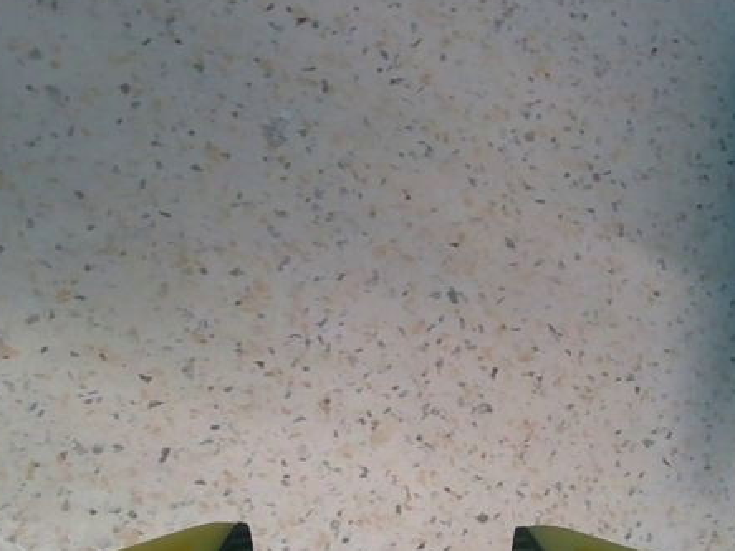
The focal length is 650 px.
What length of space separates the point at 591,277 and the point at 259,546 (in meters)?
0.14

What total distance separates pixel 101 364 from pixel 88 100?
0.07m

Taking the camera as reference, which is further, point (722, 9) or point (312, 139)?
point (722, 9)

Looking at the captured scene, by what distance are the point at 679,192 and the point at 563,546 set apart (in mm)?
190

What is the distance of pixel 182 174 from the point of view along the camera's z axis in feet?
0.58

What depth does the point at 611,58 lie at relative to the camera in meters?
0.22

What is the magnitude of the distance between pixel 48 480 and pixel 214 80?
4.52 inches

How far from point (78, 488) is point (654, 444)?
0.19 m

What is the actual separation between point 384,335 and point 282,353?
0.03 meters

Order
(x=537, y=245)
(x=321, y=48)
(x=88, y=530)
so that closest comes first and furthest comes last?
(x=88, y=530)
(x=321, y=48)
(x=537, y=245)

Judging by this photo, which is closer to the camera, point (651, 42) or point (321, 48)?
point (321, 48)

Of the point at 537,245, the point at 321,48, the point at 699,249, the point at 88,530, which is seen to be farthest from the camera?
the point at 699,249

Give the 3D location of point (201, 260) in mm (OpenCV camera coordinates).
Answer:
(-45, -4, 177)

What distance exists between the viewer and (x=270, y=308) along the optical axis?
0.602ft

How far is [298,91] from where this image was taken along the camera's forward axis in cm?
18.6

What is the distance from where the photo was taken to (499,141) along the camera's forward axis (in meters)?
0.21

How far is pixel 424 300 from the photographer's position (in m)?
0.20

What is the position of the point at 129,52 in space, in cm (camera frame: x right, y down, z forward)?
(-6.2, -5.8, 17.1)

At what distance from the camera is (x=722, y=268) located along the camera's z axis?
0.792 feet

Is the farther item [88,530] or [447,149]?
[447,149]

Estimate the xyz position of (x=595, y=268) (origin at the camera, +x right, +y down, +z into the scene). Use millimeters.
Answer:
(78, -2, 221)

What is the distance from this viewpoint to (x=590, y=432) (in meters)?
0.22

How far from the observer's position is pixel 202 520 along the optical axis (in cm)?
17.7
